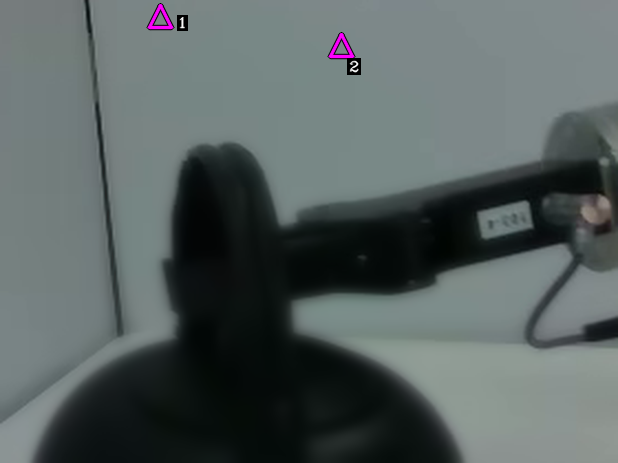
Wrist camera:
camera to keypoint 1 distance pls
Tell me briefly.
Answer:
Along the camera's viewing axis, keypoint 1 is 0.846 m out.
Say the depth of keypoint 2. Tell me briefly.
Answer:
Keypoint 2 has a depth from the camera of 0.820 m.
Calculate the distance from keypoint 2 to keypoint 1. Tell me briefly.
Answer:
Measured point to point, keypoint 2 and keypoint 1 are 0.117 m apart.
